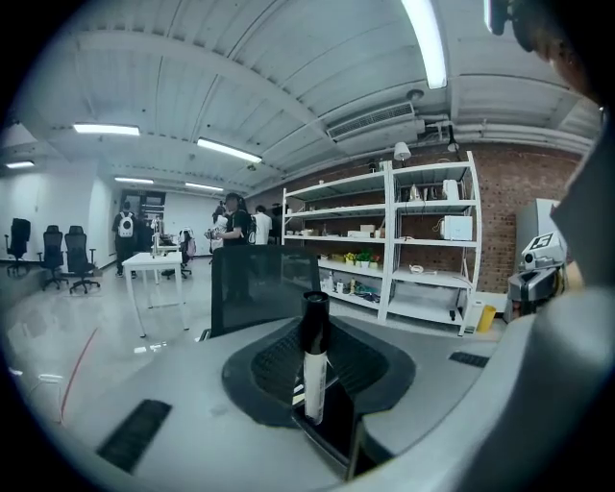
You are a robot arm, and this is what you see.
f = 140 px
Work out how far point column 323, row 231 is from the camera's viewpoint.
2.811 m.

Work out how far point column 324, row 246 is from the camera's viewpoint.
3.013 m.

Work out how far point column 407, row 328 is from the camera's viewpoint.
1.412 m.

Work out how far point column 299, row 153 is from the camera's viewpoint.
2.982 m.

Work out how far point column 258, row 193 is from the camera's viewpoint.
4.846 m.

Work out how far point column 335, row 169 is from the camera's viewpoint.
2.856 m.

